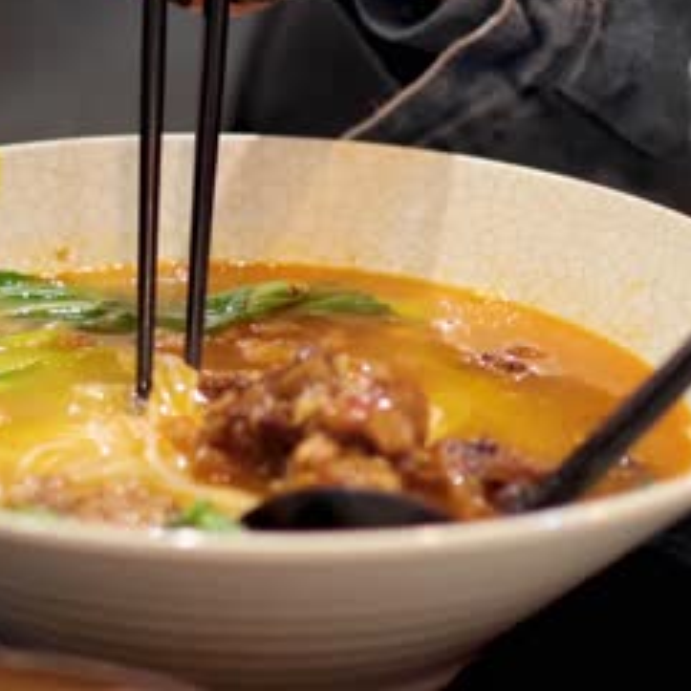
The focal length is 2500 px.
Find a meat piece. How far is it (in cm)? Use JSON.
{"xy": [313, 411], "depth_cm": 44.7}
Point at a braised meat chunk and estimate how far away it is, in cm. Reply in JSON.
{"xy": [348, 437], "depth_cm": 44.1}
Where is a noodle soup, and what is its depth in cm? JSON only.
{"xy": [227, 420], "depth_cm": 46.3}
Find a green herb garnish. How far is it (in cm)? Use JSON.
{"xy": [124, 316], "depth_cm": 53.9}
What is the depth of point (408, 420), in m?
0.449
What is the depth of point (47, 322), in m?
0.540
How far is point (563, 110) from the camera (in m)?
0.677
